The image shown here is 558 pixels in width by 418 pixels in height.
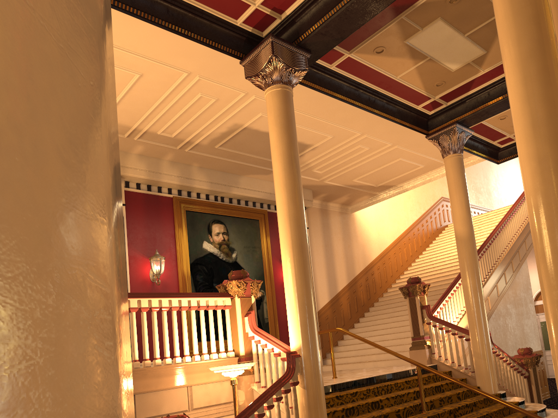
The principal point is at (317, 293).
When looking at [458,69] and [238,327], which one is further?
[458,69]

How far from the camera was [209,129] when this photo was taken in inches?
343

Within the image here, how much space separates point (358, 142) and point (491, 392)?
5691 mm

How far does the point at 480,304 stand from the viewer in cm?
852

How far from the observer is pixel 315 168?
11.2 metres

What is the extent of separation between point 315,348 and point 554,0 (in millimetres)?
3950

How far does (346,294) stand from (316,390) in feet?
27.6

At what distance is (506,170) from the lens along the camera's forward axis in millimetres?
23246

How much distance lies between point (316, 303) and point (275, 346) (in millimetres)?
6938

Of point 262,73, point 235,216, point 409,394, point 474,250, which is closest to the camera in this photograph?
point 262,73

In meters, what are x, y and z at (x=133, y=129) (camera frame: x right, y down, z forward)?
(-3.26, -2.88, 8.33)

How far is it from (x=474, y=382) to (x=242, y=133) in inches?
251

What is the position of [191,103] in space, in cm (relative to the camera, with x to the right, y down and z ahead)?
(-208, -310, 773)

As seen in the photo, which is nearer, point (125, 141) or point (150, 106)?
point (150, 106)

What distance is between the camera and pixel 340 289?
44.8 feet

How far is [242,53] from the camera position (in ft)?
20.1

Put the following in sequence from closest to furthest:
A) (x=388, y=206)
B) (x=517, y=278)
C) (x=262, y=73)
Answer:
(x=262, y=73), (x=517, y=278), (x=388, y=206)

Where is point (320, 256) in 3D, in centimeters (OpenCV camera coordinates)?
(11, -105, 1333)

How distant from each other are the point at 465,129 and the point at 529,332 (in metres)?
6.65

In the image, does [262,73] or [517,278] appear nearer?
[262,73]

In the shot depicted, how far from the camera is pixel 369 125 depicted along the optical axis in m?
9.34

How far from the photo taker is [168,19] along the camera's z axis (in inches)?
214

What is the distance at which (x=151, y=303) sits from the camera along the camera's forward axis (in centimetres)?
570
